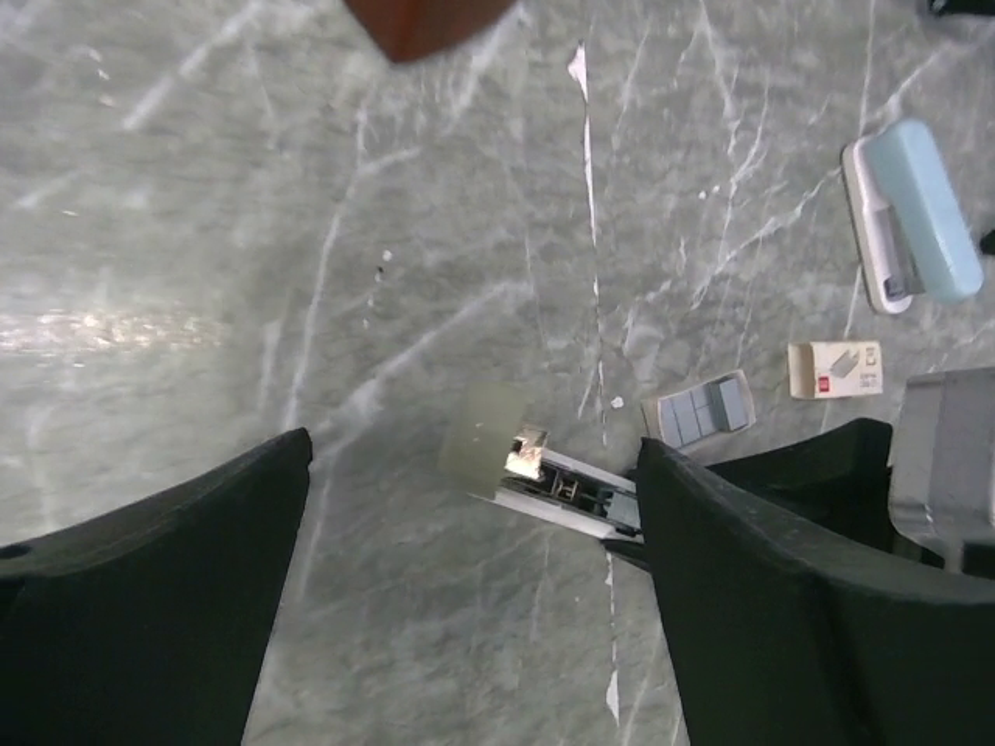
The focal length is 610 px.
- So how long's the stapler near (913, 237)? Roughly is fine.
- Around 10 cm
- Camera-to-stapler near (913, 237) range? Roughly is fine.
- Around 34 cm
- Looking at this photo, what's the depth of the brown metronome? Roughly is fine.
- Around 24 cm
